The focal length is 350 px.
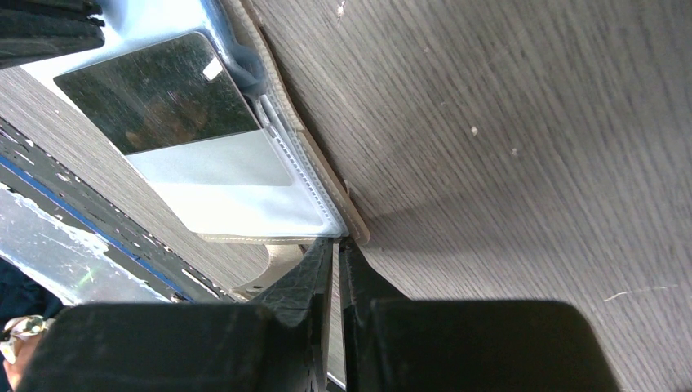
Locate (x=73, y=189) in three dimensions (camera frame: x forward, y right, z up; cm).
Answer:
(23.4, -18.0, 0.8)

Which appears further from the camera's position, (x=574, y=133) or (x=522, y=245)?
(x=522, y=245)

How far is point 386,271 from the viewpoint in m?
0.16

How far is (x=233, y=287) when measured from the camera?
25.1 cm

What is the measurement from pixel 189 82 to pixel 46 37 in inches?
1.36

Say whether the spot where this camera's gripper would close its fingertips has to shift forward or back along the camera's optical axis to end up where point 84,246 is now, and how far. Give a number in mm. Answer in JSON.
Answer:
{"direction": "forward", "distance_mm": 168}

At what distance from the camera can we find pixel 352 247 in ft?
0.41

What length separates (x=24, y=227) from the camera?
1.168ft

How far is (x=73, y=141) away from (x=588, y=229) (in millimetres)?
233

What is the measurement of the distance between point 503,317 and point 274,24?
0.287 feet

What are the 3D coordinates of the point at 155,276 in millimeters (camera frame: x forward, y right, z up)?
(295, -157, -64)

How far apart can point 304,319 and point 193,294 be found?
10.70 inches

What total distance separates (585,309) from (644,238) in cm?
4.2

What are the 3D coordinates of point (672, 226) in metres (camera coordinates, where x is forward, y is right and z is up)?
(0.089, 0.084, -0.007)

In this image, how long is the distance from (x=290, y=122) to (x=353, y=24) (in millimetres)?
36

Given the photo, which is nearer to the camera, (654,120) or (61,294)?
(654,120)

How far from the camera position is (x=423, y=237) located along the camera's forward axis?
130 millimetres

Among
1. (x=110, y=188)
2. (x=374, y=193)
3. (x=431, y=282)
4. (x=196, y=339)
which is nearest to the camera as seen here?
(x=196, y=339)

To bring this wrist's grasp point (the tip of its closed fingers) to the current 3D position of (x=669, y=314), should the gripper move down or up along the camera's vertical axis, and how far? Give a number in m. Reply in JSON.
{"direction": "down", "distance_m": 0.018}

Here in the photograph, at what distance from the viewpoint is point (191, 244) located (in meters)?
0.23

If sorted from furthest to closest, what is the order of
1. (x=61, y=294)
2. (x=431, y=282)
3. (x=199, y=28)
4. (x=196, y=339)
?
(x=61, y=294)
(x=431, y=282)
(x=199, y=28)
(x=196, y=339)

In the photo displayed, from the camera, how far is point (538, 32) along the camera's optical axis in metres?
0.07

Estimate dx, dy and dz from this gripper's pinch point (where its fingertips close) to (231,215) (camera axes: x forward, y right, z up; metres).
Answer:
(0.015, -0.049, 0.011)

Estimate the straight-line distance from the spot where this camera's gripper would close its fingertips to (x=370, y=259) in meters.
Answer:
0.02

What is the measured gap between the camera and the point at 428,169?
0.349 ft

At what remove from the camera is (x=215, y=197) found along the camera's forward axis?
157mm

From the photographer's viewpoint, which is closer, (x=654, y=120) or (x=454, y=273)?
(x=654, y=120)
